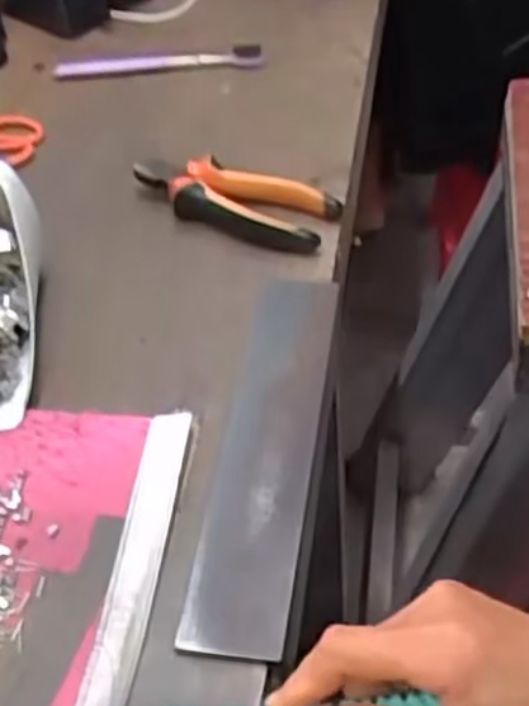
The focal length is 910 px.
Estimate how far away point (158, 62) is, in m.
0.80
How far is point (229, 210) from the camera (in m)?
0.62
